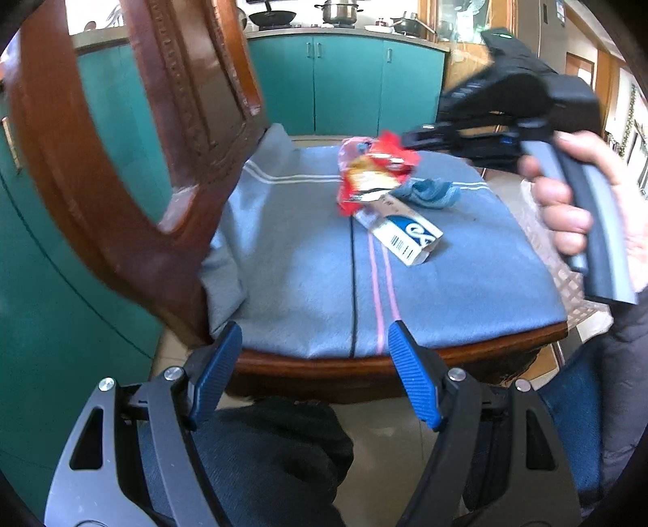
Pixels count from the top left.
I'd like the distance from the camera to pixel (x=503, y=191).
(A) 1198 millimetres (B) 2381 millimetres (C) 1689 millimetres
A
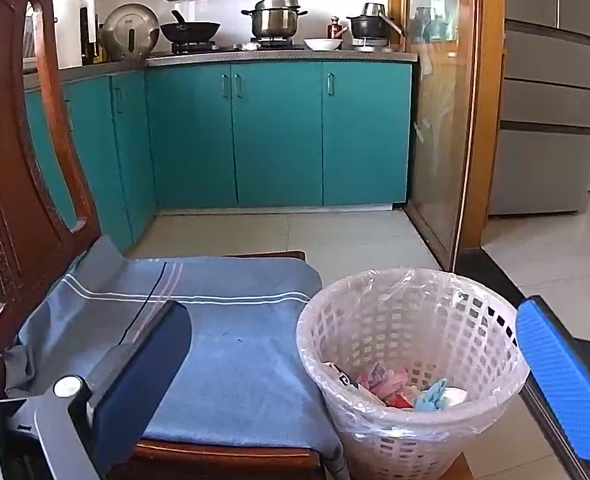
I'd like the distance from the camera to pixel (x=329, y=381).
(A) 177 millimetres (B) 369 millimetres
B
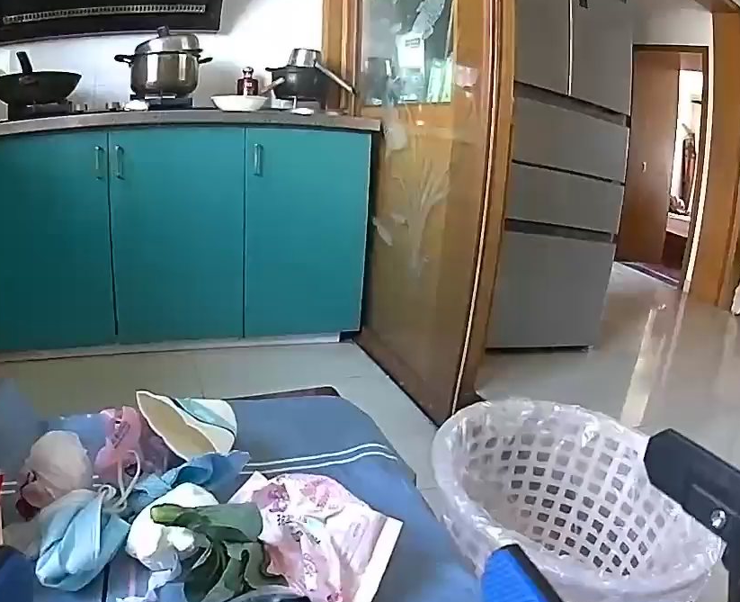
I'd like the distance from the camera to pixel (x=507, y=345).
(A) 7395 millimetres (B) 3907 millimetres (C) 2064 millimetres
C
